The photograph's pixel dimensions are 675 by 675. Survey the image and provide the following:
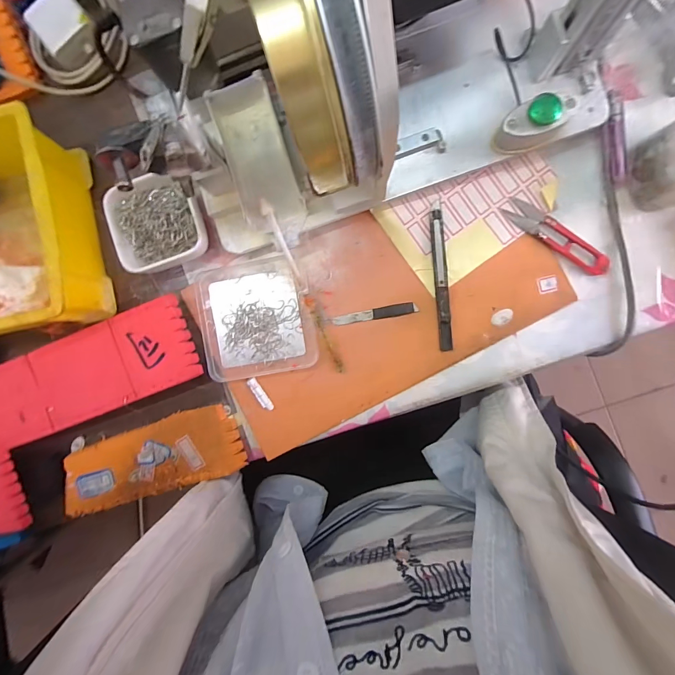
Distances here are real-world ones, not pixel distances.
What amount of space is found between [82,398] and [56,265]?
0.132m

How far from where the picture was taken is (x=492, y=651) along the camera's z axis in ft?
0.606

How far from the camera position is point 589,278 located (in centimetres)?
31.4

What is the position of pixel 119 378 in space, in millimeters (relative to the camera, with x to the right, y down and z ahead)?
(-205, 39, 333)

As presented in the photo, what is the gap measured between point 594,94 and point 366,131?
260mm

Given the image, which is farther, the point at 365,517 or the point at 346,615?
the point at 365,517

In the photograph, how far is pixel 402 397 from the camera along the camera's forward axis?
33.2 centimetres

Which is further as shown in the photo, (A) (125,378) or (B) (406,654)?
(A) (125,378)

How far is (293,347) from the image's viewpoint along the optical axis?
1.105 ft

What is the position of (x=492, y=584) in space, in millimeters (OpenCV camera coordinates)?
(93, 148, 211)

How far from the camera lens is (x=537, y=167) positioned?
312mm

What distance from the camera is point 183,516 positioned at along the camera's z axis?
0.285m

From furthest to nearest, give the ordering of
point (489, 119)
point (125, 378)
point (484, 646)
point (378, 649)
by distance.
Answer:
1. point (125, 378)
2. point (489, 119)
3. point (378, 649)
4. point (484, 646)

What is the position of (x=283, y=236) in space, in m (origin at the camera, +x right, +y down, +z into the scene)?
(-0.047, -0.089, 0.311)

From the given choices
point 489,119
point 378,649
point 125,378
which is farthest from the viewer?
point 125,378

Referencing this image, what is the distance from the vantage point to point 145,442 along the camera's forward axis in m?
0.346

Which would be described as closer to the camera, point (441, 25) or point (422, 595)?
point (422, 595)

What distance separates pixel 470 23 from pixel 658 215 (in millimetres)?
233

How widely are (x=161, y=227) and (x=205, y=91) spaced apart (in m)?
0.119

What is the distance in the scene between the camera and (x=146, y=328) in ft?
1.087

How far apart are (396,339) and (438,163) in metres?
0.157

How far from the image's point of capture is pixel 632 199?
1.006 feet

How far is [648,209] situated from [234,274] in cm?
37.0
